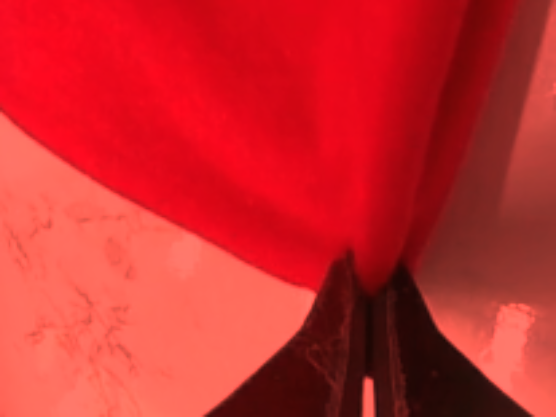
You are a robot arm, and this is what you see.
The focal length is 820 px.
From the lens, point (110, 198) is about 8.5 inches away.
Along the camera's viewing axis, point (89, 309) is 10.2 inches out.
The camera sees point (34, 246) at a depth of 10.4 inches.
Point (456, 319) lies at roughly 5.8 inches from the camera.
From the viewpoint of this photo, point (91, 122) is 7.3 inches away.
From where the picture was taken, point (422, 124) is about 4.9 inches away.
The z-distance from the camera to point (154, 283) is 8.7 inches.
